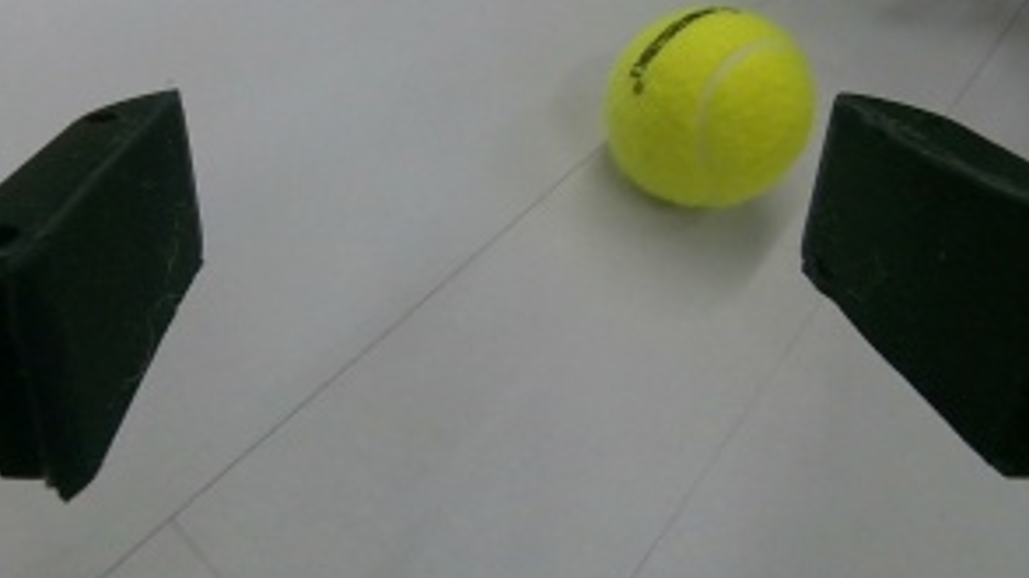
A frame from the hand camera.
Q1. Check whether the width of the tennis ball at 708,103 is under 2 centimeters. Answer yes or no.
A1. No.

